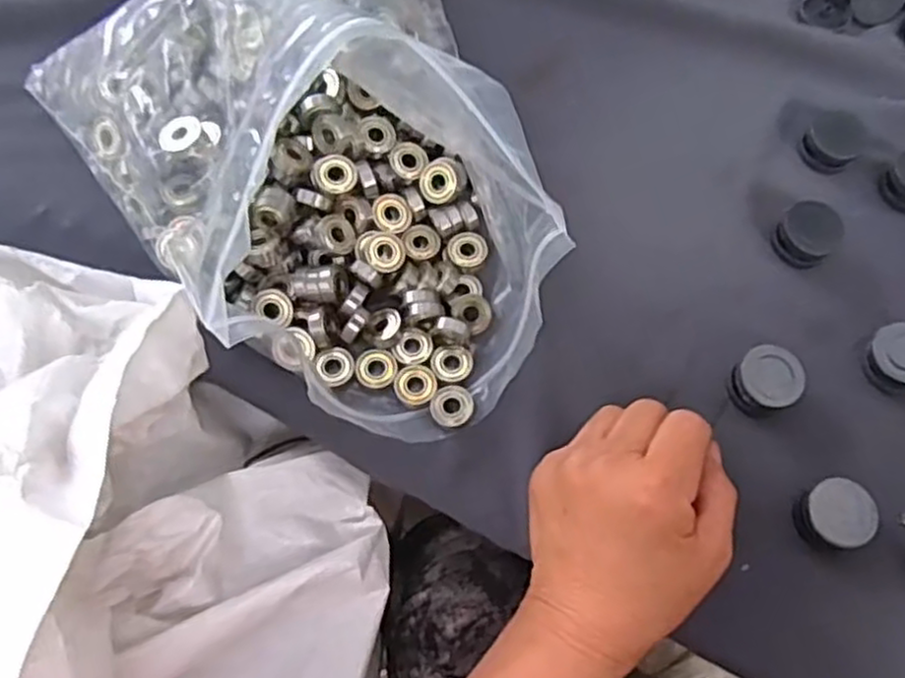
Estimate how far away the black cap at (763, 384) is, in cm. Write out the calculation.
Opposite edges: (729, 381), (806, 381)
Physical size: about 4.0 cm
Size in pixels = 806 - 729 = 77 px
Focal length: about 750 px
Depth = focal length * physical size / size in pixels = 750 * 4.0 / 77 = 39.0 cm
